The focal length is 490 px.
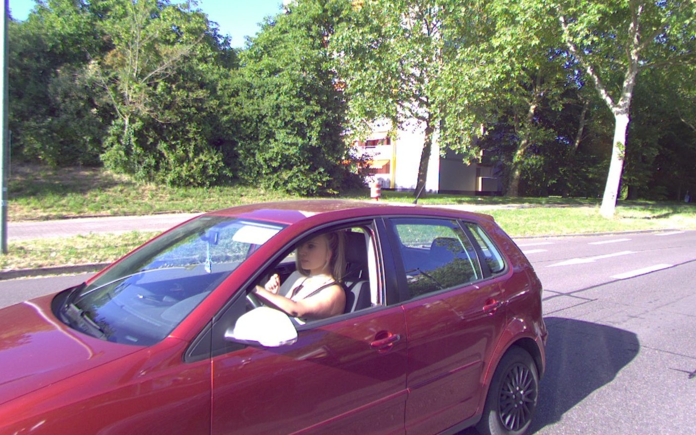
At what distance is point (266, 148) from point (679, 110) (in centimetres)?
3725

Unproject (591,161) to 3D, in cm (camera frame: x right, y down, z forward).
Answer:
(2029, -453, 4143)

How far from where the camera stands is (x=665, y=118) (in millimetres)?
43357

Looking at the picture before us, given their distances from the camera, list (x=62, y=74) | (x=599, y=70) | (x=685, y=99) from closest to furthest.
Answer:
(x=62, y=74)
(x=599, y=70)
(x=685, y=99)

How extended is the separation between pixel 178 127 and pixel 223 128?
81.0 inches

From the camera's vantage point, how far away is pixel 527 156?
39468mm

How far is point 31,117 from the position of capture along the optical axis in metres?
17.9

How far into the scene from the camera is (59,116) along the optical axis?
61.8 feet

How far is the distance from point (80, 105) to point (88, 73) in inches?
55.9

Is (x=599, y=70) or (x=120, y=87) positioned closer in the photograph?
(x=120, y=87)

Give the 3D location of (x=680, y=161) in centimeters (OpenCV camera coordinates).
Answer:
(3205, -527, 4799)

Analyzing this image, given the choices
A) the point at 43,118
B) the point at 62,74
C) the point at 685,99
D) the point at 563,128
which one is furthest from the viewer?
the point at 563,128

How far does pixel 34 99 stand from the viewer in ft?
62.0

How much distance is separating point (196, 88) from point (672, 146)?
47859 millimetres

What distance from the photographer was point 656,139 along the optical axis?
4258cm

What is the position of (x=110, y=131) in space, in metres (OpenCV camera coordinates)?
(-9.29, -3.21, 18.68)

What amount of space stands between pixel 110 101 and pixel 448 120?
1406 centimetres

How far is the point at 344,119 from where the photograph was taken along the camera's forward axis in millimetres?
24963

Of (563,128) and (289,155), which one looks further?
(563,128)

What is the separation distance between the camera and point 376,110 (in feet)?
69.9

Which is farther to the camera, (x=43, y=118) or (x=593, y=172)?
(x=593, y=172)

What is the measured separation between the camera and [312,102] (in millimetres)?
23035

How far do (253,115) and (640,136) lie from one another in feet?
117
